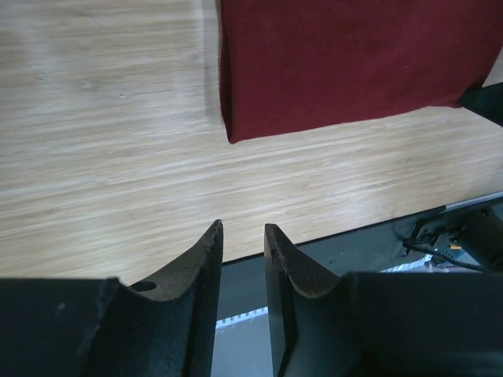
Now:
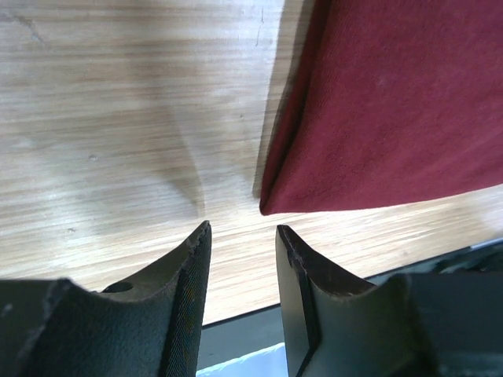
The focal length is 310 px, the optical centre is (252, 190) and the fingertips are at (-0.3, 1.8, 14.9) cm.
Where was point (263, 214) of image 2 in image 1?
[233, 143]
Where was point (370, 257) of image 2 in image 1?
[343, 205]
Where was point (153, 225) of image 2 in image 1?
[161, 152]
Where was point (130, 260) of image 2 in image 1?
[148, 182]
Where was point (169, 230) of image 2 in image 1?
[172, 157]
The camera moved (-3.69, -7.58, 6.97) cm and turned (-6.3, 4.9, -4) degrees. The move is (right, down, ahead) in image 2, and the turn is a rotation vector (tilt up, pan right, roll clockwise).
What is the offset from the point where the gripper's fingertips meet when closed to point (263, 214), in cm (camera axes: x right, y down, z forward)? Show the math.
In image 1: (233, 143)
Lens distortion: small
Without the rotation = (233, 143) rotated by (6.3, -4.9, 4) degrees = (210, 105)
Shift in y = 105 - 214 = -109 px
Pixels from centre = 105 - 190 = -85 px
Depth = (focal length * move down - pixels from centre * move ahead) / shift = (310 * (-7.58) - (-85) * 6.97) / (-109) = (-2349.8 - (-592.45)) / (-109) = -1757.35 / (-109) = 16.1 cm
Right of the camera = (x - centre x) * depth / focal length = (263 - 252) * 16.1 / 310 = 0.6 cm
Down from the camera = (y - centre y) * depth / focal length = (214 - 190) * 16.1 / 310 = 1.2 cm
Offset = (right, down, depth) - fingertips = (0.6, 1.2, 16.1) - (-0.3, 1.8, 14.9) = (0.9, -0.6, 1.2) cm
Between the fingers? maybe
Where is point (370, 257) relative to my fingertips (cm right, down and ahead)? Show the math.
In image 1: (343, 205)
Lens distortion: small
Without the rotation = (343, 205) rotated by (6.3, -4.9, 4) degrees = (315, 176)
Shift in y = 176 - 257 = -81 px
Pixels from centre = 176 - 190 = -14 px
Depth = (focal length * move down - pixels from centre * move ahead) / shift = (310 * (-7.58) - (-14) * 6.97) / (-81) = (-2349.8 - (-97.58)) / (-81) = -2252.22 / (-81) = 27.8 cm
Right of the camera = (x - centre x) * depth / focal length = (370 - 252) * 27.8 / 310 = 10.6 cm
Down from the camera = (y - centre y) * depth / focal length = (257 - 190) * 27.8 / 310 = 6.0 cm
Offset = (right, down, depth) - fingertips = (10.6, 6.0, 27.8) - (-0.3, 1.8, 14.9) = (10.9, 4.2, 12.9) cm
Between the fingers? no
